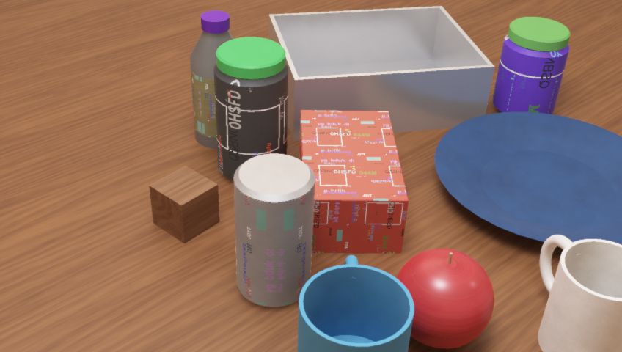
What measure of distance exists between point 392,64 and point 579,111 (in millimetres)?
252

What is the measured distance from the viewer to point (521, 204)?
786 mm

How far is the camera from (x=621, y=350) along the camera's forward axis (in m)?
0.591

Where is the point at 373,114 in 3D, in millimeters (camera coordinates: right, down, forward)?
(67, -66, 808)

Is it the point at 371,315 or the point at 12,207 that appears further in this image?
the point at 12,207

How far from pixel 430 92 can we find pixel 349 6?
0.383 metres

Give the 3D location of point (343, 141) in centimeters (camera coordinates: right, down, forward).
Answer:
(3.3, -3.4, 76.0)

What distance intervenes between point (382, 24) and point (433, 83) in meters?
0.176

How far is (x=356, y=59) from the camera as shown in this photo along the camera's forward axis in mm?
1034

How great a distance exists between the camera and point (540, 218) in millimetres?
767

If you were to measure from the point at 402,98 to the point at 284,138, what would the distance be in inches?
6.46

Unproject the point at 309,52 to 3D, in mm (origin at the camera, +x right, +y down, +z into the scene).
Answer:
(-2, -166, 1014)

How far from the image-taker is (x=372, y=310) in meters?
0.606

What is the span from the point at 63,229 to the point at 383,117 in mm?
345

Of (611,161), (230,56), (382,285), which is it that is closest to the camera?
(382,285)

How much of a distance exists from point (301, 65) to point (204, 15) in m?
0.248

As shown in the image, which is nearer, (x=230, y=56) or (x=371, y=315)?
(x=371, y=315)

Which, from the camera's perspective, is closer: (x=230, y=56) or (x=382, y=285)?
(x=382, y=285)

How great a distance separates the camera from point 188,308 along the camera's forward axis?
65.2 centimetres

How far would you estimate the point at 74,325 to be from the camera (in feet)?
2.073

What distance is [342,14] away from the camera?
0.991 m

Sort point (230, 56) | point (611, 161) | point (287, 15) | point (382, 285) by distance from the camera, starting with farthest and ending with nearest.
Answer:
point (287, 15) → point (611, 161) → point (230, 56) → point (382, 285)

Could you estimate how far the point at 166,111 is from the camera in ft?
3.030
